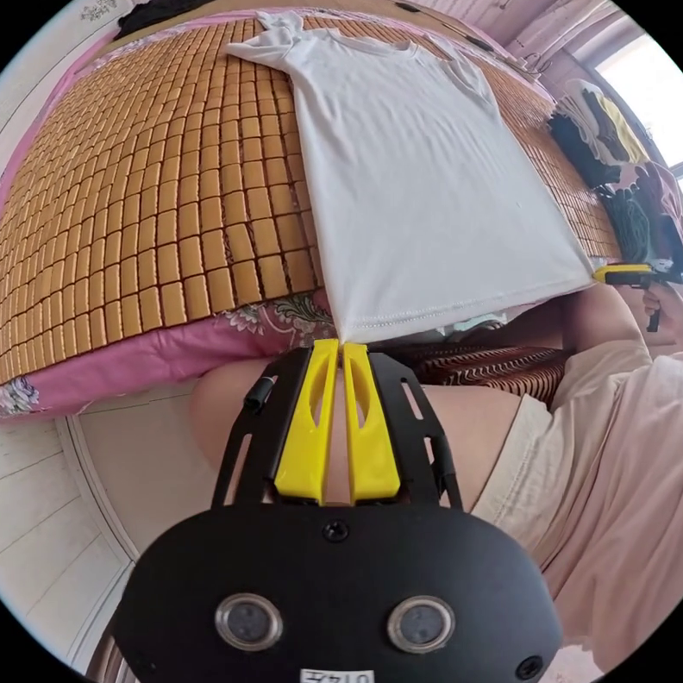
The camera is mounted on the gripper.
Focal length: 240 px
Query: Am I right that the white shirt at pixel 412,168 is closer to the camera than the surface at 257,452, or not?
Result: no
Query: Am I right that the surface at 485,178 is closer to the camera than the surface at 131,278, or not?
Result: no
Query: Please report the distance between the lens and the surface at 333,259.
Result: 22.6 cm
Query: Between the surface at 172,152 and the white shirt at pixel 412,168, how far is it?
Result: 31.3 cm
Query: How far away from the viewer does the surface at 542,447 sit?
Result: 19.1 cm
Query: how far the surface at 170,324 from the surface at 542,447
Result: 40.2 cm
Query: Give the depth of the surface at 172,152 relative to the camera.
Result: 20.4 cm
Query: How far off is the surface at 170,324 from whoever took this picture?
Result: 20.1 cm
